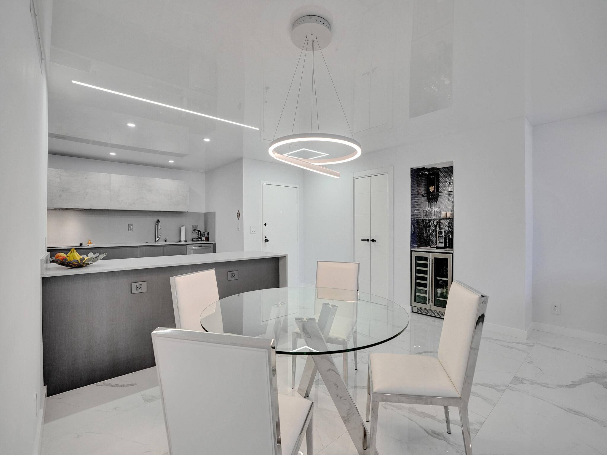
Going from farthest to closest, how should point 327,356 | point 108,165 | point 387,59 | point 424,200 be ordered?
point 108,165
point 424,200
point 387,59
point 327,356

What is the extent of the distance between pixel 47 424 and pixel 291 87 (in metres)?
3.03

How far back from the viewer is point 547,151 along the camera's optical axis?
3537mm

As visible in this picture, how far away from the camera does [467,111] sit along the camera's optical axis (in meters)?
3.19

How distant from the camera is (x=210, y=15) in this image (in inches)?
70.4

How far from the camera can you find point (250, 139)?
13.8 feet

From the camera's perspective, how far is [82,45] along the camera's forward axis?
6.70 feet

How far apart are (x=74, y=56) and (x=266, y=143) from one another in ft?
8.21

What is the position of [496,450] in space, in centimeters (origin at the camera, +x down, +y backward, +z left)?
(122, -164, -106)

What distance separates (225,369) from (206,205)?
614 centimetres

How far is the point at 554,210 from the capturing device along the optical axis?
3477mm

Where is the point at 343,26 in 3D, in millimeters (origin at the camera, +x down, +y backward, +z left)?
(-1262, -1877, -252)

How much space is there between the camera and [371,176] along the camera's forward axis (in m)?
4.83

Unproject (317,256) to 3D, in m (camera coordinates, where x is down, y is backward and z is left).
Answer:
(0.57, -5.76, -0.28)

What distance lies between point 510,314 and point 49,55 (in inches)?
193

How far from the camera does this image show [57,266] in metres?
2.40

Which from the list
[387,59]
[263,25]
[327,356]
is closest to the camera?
[327,356]

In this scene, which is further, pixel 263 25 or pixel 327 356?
pixel 263 25

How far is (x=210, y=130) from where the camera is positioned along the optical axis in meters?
3.86

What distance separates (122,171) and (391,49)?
209 inches

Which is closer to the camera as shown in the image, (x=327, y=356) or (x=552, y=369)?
(x=327, y=356)

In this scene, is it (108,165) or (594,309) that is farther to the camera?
(108,165)

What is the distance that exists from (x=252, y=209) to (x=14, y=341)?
4.42 m
